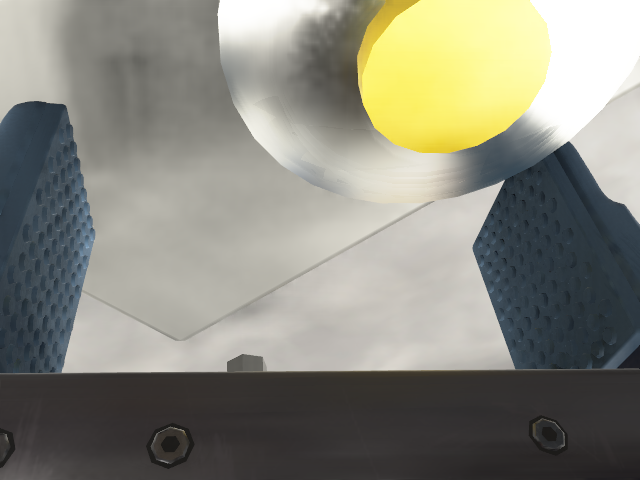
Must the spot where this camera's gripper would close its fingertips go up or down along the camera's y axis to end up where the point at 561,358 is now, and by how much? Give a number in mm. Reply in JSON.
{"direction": "down", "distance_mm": 35}

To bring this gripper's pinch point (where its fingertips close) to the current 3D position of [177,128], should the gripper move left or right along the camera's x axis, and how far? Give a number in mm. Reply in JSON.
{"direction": "left", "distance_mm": 30}

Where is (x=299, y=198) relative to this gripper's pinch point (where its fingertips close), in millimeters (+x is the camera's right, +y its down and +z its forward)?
(-1, 1, 29)

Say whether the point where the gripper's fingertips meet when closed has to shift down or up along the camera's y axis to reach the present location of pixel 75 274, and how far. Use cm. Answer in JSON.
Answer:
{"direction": "down", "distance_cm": 1.9}

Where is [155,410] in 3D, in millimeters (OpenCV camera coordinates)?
(-18, 19, 63)

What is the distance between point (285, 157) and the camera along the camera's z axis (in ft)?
0.340

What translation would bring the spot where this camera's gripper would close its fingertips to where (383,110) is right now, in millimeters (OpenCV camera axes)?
(14, -8, -44)

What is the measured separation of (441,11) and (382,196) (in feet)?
0.139

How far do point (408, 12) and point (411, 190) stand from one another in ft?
0.131

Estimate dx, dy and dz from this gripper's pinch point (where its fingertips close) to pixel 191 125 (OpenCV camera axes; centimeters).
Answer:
(-2.7, -1.6, 0.8)

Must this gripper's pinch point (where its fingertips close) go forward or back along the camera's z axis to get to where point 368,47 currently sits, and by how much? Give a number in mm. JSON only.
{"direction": "back", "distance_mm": 50}

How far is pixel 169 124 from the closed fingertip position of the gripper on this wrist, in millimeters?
36

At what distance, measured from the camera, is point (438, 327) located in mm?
260

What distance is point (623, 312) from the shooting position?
0.093m

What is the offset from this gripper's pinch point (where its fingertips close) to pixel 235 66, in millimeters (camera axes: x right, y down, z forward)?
(-9, -15, -41)

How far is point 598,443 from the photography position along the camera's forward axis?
67mm

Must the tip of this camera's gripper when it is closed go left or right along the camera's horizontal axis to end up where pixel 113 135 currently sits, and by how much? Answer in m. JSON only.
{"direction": "left", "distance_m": 0.046}

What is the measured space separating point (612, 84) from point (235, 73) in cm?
6.4

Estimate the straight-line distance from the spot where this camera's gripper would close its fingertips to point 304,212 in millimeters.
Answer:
33

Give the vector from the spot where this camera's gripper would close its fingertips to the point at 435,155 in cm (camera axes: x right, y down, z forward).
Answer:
(2.5, -0.3, -2.9)
